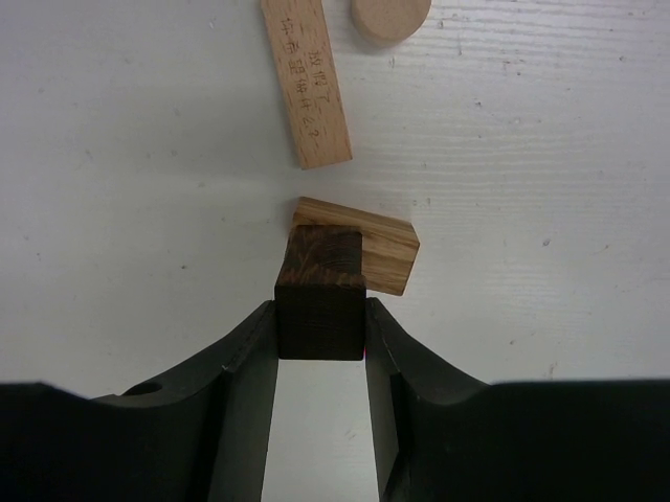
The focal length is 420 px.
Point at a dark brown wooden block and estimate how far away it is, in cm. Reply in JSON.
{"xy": [320, 298], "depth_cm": 13.6}
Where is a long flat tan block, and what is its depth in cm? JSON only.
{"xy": [305, 78], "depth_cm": 17.7}
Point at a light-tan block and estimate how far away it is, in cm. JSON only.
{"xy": [382, 251], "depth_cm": 19.1}
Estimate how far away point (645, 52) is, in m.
0.182
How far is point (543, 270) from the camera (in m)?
0.224
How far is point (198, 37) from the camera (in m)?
0.184
